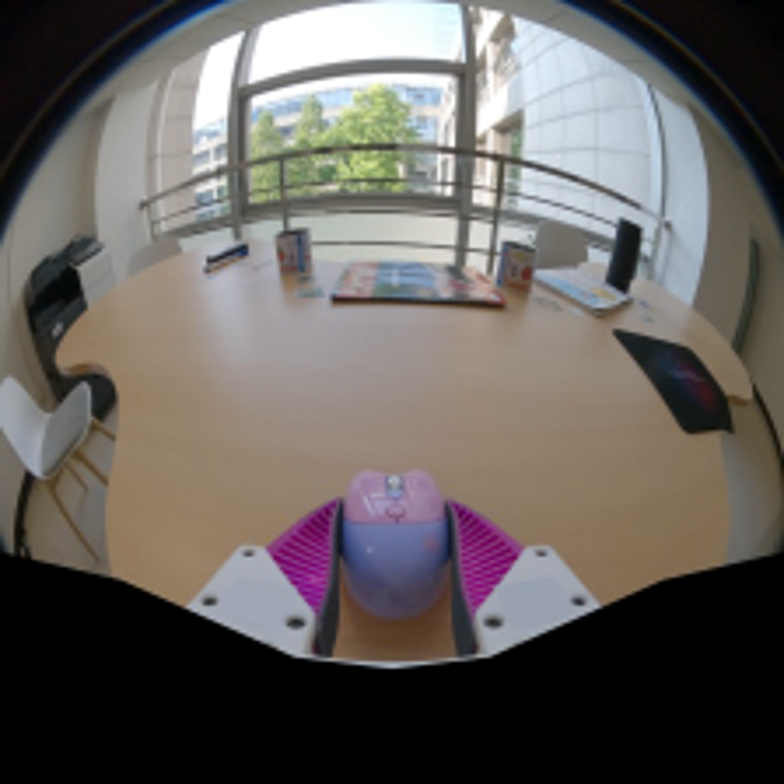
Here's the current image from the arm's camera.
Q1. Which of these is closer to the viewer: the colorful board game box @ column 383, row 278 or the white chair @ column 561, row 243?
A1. The colorful board game box.

